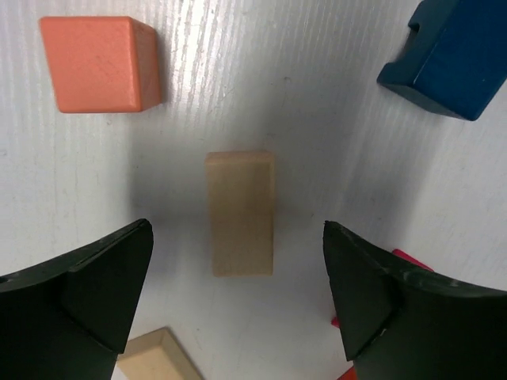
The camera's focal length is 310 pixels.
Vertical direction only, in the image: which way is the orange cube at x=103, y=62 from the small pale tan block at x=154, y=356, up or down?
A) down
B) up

B)

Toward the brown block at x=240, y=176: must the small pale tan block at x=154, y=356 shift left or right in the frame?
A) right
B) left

A)

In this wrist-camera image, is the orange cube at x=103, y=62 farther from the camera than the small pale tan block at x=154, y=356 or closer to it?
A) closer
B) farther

A)

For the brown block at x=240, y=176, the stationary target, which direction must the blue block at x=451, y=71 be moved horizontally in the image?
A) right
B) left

B)

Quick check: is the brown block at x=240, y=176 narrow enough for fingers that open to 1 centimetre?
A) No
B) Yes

A)

